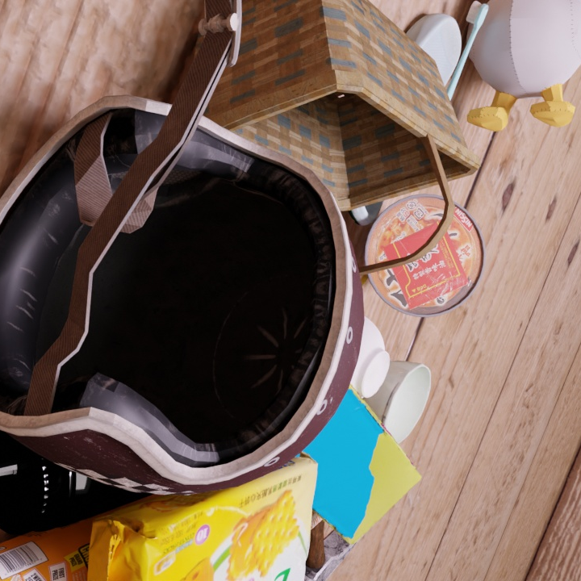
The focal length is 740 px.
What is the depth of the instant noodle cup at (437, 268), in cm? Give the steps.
Edge pixels: (424, 194), (424, 316)
Physical size ≈ 13.3 cm
Size in pixels = 316 - 194 = 122 px
Depth = focal length × physical size / size in pixels = 740 × 13.3 / 122 = 80.7 cm
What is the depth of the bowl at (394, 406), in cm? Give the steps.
Edge pixels: (428, 367), (385, 430)
Physical size ≈ 10.1 cm
Size in pixels = √((428 - 385)² + (430 - 367)²) = 76 px
Depth = focal length × physical size / size in pixels = 740 × 10.1 / 76 = 98.3 cm
